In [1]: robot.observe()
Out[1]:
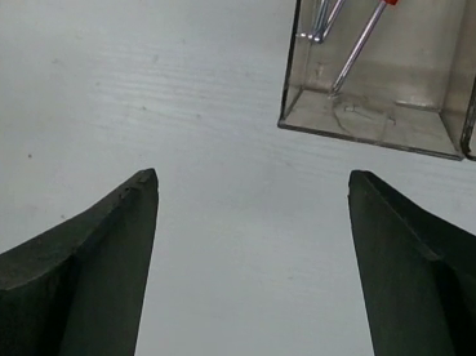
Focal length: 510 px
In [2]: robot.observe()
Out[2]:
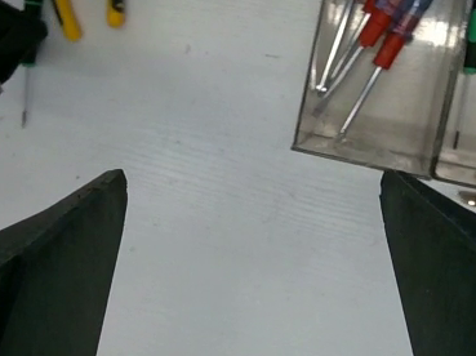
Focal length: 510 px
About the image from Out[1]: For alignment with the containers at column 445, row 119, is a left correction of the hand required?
no
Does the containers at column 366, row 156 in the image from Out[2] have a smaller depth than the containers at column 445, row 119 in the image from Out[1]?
no
